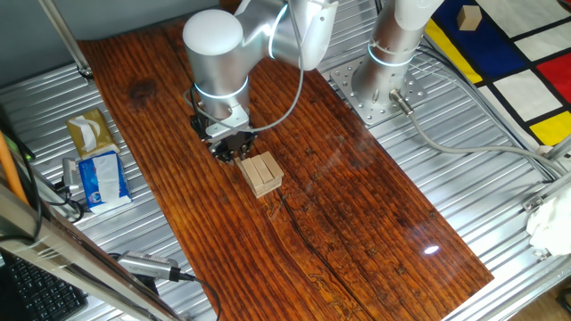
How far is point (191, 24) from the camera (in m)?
0.624
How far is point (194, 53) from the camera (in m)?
0.662
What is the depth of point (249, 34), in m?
0.678
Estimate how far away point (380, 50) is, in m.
1.055
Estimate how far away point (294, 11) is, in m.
0.693
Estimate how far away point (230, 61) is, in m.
0.677
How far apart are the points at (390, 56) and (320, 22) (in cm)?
42.0
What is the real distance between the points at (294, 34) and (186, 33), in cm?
18.3
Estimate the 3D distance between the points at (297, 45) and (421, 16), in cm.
39.1
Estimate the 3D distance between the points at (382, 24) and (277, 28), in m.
0.395
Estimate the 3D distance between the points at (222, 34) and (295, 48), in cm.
14.1
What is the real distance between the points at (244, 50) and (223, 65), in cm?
4.4
